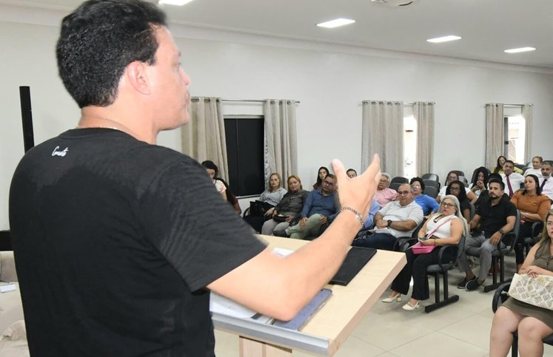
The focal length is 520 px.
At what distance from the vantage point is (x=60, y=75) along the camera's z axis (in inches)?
36.2

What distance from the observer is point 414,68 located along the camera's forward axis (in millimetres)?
10084

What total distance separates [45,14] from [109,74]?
21.3 ft

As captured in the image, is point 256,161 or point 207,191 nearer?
point 207,191

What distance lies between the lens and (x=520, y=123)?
12118mm

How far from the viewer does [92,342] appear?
83 cm

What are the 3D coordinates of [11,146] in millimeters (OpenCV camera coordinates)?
(-2926, -362, 6662)

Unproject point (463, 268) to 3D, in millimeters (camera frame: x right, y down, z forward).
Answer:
(1914, 920, 5063)

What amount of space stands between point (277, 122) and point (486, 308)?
4678 millimetres

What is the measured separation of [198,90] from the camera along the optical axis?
7.71 meters

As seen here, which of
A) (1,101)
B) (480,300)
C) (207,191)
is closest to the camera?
(207,191)

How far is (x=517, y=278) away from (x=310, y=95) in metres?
6.07

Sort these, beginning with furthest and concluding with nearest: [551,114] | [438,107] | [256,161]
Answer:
[551,114], [438,107], [256,161]

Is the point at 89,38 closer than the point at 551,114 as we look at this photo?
Yes

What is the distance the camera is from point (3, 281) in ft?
15.6

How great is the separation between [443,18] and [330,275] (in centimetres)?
650

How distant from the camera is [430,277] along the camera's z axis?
5.83m

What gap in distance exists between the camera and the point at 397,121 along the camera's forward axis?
9.73m

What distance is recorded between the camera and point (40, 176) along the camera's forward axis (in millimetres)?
840

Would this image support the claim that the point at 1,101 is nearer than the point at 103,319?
No

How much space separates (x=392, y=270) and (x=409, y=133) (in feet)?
31.6

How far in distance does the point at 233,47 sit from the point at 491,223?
462 centimetres

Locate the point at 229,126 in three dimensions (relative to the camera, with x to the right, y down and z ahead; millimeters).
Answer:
(-630, -782, 8195)
